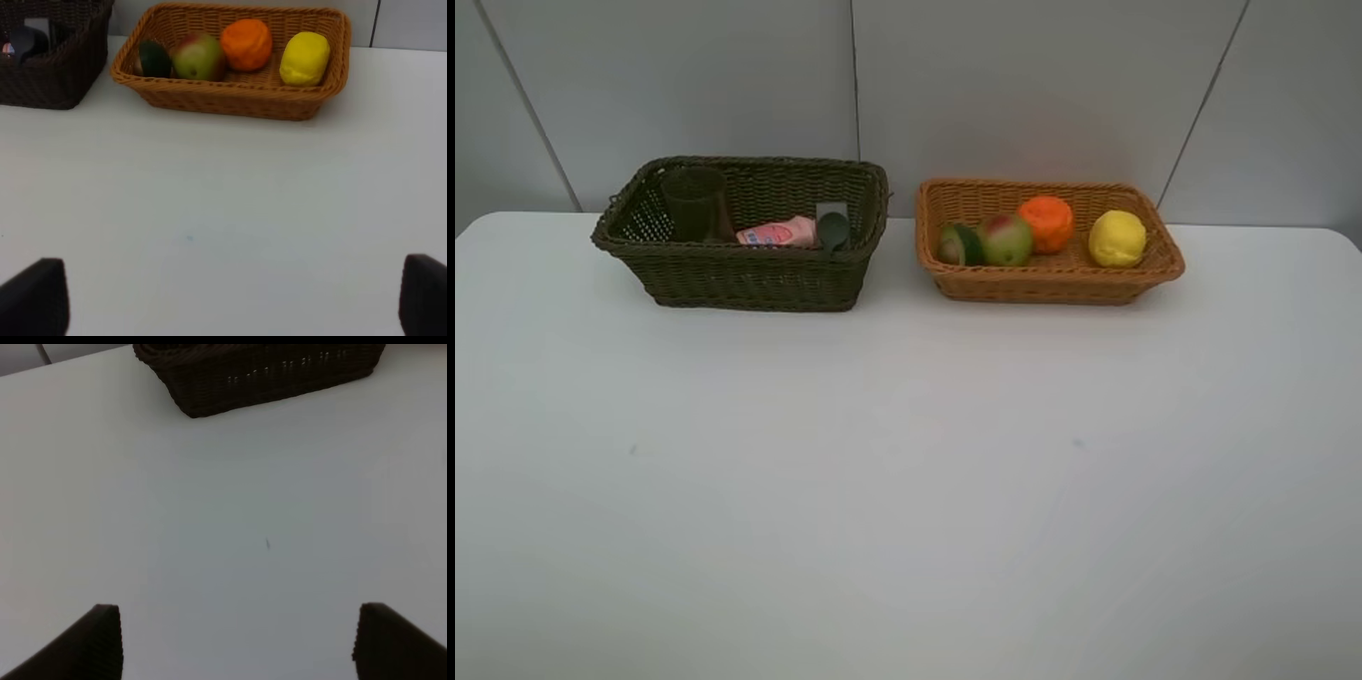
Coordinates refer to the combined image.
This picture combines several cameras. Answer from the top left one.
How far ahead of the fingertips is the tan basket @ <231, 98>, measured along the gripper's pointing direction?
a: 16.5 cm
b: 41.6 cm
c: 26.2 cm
b

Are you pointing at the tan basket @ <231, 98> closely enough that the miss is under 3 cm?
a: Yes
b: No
b

